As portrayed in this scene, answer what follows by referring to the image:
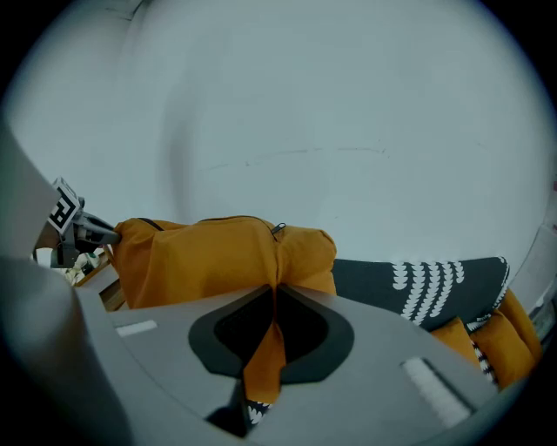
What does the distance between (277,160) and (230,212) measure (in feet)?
0.745

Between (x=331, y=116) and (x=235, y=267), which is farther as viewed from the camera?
(x=331, y=116)

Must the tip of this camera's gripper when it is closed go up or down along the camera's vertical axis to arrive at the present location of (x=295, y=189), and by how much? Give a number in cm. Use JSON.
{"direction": "up", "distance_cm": 13.2}

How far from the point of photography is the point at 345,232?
32.2 cm

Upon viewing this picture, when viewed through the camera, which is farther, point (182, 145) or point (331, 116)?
point (182, 145)

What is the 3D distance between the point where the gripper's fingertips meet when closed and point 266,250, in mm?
29

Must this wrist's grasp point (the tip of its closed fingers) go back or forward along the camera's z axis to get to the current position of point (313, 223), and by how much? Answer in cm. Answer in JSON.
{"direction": "forward", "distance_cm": 23.6}

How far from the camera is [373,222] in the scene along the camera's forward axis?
0.940 feet

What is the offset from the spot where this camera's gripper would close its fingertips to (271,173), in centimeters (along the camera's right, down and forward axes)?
(-0.7, -17.3, 21.6)

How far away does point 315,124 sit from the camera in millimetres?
241

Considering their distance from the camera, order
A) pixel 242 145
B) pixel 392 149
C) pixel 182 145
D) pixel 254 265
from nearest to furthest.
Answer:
pixel 254 265 → pixel 392 149 → pixel 242 145 → pixel 182 145

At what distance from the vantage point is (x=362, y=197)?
0.898 ft

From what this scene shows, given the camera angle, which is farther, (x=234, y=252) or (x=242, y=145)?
(x=242, y=145)

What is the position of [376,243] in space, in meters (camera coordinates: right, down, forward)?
(0.265, 0.060, 0.302)

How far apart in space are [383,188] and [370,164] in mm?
64

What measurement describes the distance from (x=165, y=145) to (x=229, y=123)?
0.339 m

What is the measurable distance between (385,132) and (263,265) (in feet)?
1.112

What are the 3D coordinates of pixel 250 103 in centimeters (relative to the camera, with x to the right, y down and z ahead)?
(-6.8, -29.2, 25.8)

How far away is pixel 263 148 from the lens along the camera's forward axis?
301 mm

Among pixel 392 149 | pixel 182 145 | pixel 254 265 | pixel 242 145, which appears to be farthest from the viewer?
pixel 182 145

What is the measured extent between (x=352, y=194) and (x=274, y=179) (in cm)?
19.5

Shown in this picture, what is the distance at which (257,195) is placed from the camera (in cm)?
36.3

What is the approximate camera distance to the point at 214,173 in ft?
1.241

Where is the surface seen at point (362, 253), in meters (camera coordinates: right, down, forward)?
(0.238, 0.092, 0.327)

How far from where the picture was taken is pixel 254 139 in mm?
298

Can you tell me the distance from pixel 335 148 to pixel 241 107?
0.837ft

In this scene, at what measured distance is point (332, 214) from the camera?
0.317 metres
